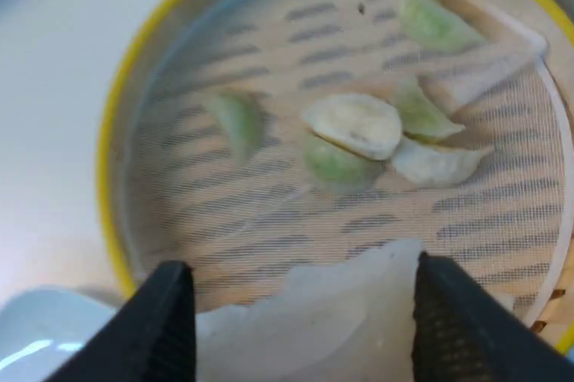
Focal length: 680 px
What does the whitish dumpling at pixel (351,118) measure across?
A: 30 mm B: 67 mm C: 14 mm D: 6 mm
-> A
What is the length of the whitish dumpling at pixel (351,118) at its widest or tallest, whichever is longer?
A: 23 mm B: 50 mm
-> B
